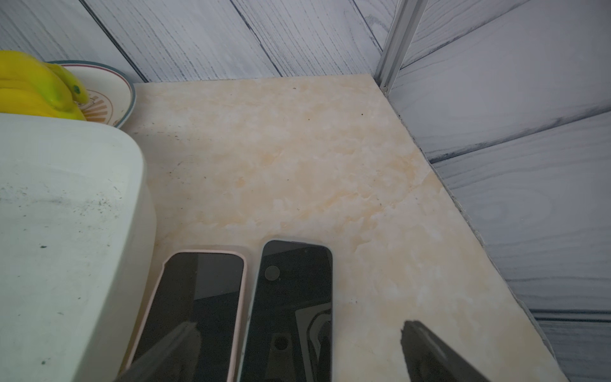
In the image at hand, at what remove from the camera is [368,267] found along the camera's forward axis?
0.216m

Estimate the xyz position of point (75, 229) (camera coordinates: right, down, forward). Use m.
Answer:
(-0.217, 0.025, 0.205)

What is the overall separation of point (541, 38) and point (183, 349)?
0.423m

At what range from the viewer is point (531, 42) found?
251 mm

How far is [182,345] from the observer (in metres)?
0.079

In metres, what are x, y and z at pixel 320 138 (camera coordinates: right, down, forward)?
(0.027, -0.082, 0.309)

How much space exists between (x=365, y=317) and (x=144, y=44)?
45.5 cm

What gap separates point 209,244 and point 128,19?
1.083 ft

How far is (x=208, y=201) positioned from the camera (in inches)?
9.40

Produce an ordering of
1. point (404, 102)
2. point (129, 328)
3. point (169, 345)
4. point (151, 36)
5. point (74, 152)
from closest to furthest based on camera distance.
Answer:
point (169, 345) < point (129, 328) < point (74, 152) < point (151, 36) < point (404, 102)

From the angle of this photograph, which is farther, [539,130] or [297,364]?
[539,130]

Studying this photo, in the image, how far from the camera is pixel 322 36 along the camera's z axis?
36.9cm

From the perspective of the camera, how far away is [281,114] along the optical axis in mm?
330

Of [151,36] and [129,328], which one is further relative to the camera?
[151,36]

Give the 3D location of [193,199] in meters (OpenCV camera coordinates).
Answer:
(-0.121, -0.001, 0.238)

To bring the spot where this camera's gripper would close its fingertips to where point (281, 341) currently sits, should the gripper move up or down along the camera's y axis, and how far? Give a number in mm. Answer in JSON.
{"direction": "down", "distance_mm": 55}

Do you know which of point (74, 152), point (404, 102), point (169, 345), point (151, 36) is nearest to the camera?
point (169, 345)

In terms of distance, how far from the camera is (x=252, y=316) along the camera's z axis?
17.9 cm

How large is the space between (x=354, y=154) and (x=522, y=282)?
0.788ft

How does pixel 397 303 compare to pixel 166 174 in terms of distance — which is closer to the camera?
pixel 397 303

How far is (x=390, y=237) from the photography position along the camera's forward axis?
23.6 centimetres

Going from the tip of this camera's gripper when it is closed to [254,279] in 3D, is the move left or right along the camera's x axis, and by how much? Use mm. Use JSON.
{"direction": "left", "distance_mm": 44}

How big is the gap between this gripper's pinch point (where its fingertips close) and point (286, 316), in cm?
9.7

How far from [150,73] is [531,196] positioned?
56.1 centimetres

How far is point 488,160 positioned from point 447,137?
0.068 meters

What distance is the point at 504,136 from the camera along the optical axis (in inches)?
10.85

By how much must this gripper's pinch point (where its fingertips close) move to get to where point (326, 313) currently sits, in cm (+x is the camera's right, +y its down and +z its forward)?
(2.0, 4.1, 9.1)
